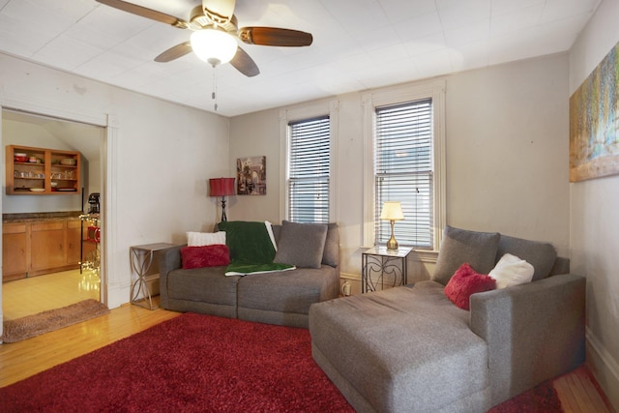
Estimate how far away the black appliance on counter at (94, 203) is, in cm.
498.8
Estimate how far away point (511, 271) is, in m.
1.942
